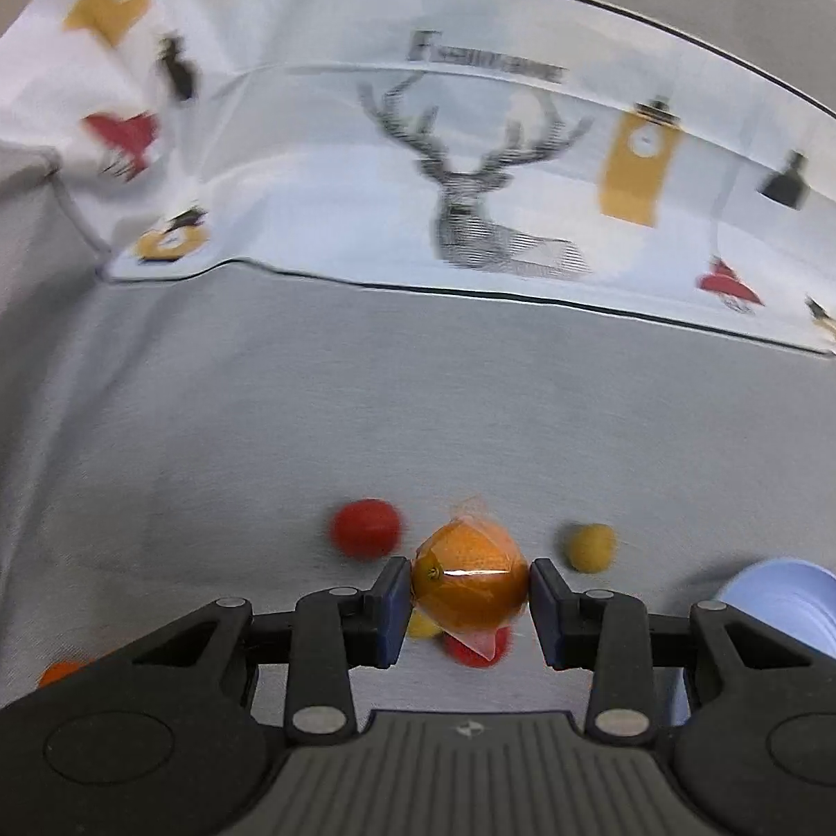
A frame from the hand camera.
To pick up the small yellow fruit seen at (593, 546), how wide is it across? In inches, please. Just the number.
1.1
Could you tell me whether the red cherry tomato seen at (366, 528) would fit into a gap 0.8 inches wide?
No
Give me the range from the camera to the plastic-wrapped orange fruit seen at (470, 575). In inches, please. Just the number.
5.4
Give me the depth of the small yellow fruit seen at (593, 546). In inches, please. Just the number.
10.4
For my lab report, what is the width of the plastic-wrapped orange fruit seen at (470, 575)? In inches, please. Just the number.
1.3
